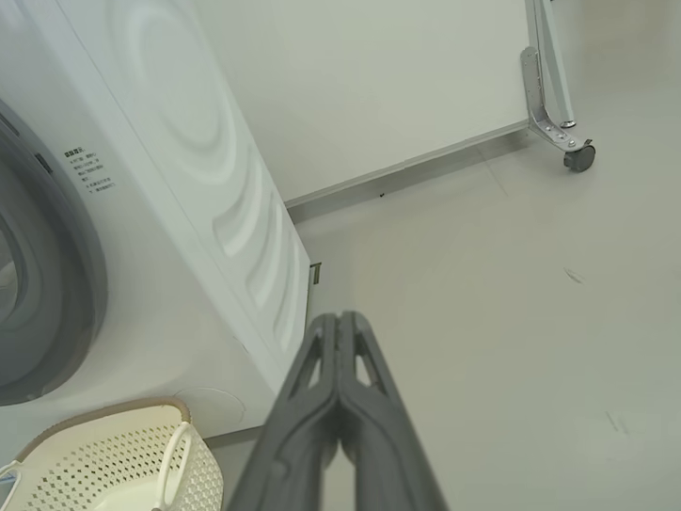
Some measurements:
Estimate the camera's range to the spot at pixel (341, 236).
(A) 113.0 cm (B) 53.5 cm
(A) 113.0 cm
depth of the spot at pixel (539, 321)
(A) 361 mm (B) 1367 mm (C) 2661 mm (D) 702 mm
(D) 702 mm
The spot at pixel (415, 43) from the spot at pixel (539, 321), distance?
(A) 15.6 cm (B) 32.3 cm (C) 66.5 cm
(C) 66.5 cm
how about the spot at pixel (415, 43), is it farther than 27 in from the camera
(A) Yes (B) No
(A) Yes
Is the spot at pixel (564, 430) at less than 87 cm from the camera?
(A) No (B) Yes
(B) Yes
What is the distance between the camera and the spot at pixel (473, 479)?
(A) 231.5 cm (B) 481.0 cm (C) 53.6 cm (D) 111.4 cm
(C) 53.6 cm
